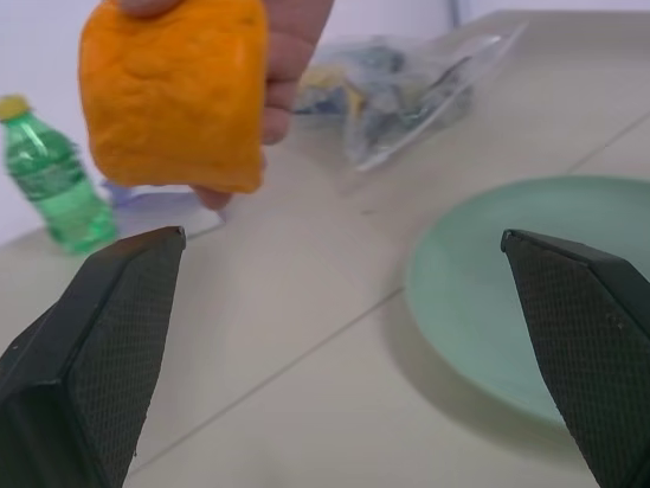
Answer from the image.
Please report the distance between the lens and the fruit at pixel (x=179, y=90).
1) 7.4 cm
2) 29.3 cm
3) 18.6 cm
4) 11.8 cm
4
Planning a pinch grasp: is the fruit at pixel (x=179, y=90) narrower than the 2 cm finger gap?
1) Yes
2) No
2
